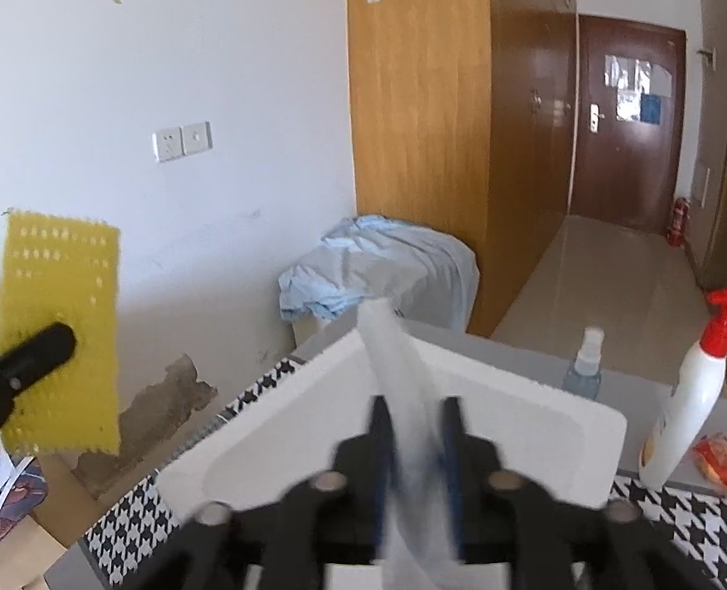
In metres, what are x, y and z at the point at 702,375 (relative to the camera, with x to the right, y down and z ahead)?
(0.252, 0.060, 0.199)

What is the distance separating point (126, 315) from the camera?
35.96 inches

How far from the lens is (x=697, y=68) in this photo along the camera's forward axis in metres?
1.88

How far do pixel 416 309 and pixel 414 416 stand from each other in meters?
1.09

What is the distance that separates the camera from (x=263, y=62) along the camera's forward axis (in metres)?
1.04

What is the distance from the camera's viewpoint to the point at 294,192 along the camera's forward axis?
4.364 ft

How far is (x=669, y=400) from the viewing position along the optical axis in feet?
0.78

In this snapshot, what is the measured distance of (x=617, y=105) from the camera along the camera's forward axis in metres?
2.56

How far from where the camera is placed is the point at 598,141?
282.0 cm

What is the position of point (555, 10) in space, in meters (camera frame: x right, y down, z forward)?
(1.112, -1.821, 1.675)

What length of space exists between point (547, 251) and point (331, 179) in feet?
6.05

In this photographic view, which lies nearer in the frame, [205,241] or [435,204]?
[205,241]

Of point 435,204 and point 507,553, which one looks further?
point 435,204

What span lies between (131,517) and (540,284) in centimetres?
228.5

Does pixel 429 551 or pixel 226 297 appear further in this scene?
pixel 226 297

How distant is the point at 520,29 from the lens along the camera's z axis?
1211 millimetres

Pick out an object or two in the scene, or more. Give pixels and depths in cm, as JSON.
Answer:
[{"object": "white sheet", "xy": [409, 421], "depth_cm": 9.8}, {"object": "small spray bottle", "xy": [585, 362], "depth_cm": 28.8}, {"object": "red packet", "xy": [725, 456], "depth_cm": 22.5}, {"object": "foam box", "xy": [540, 415], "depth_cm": 17.4}, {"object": "white pump bottle", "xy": [692, 393], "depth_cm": 20.4}, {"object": "blue cloth", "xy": [377, 265], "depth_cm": 127.7}]

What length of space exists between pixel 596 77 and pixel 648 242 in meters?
1.58
